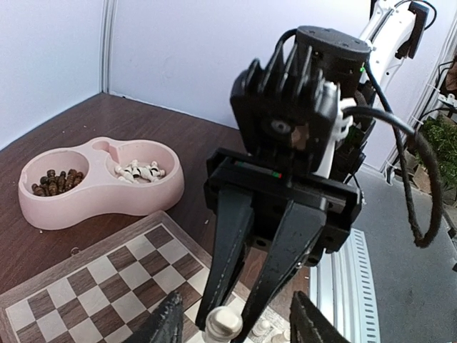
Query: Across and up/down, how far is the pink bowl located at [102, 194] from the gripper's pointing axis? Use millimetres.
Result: Left by 206mm / down by 71mm.
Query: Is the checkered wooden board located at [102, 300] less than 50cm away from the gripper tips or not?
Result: Yep.
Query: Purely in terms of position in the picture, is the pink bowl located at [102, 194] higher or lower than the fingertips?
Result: Higher.
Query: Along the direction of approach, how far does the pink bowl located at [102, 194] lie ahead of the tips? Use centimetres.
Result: 22.5cm.
